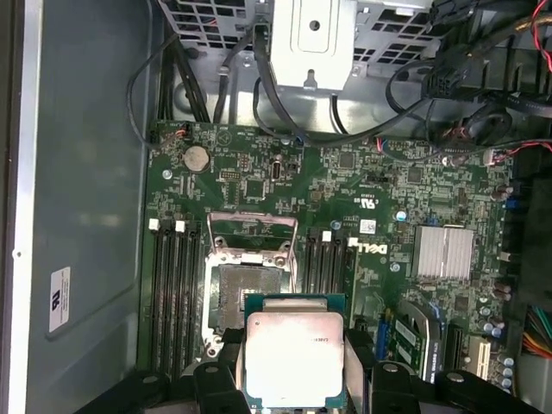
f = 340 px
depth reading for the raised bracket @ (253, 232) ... 11.2 inches.
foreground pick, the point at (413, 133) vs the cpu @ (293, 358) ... The cpu @ (293, 358).
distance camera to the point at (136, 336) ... 11.3 inches.
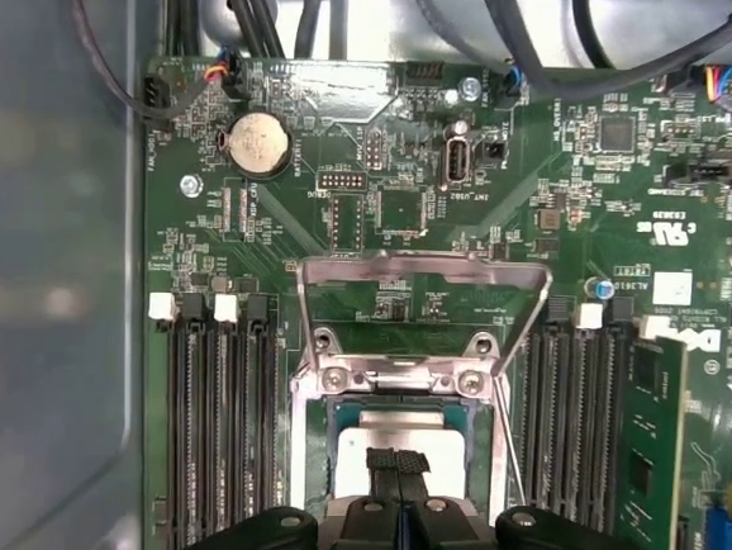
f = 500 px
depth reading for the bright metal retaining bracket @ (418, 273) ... 6.9 inches.
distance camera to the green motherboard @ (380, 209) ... 6.9 inches.
